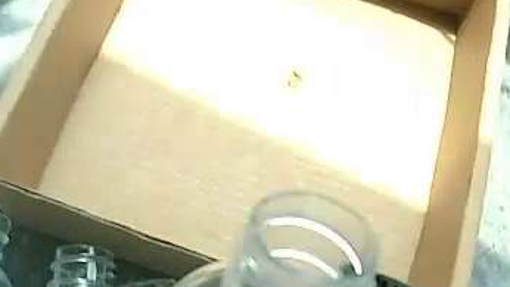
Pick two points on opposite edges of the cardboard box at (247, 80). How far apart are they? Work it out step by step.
True size ≈ 15.4 cm
Edges: (43, 19), (489, 153)
Size in the image = √((489 - 43)² + (153 - 19)²) = 466 px
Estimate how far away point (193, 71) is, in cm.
26.7
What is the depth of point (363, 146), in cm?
26.2
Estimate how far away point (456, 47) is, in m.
0.28
